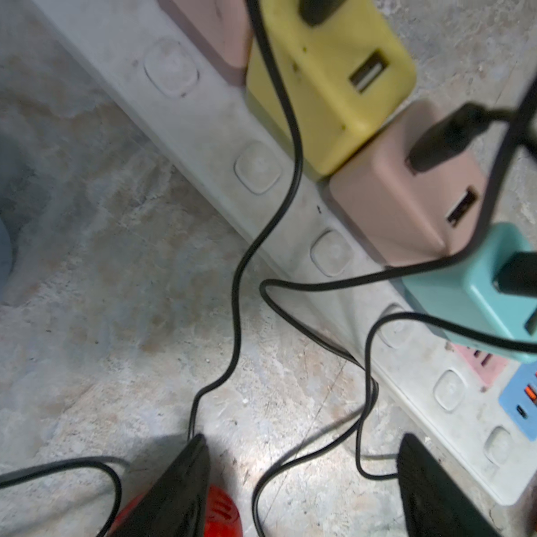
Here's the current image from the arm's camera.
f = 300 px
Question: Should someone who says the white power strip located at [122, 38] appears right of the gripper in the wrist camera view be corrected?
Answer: yes

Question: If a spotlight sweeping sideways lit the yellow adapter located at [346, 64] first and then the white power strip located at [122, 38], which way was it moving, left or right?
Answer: left

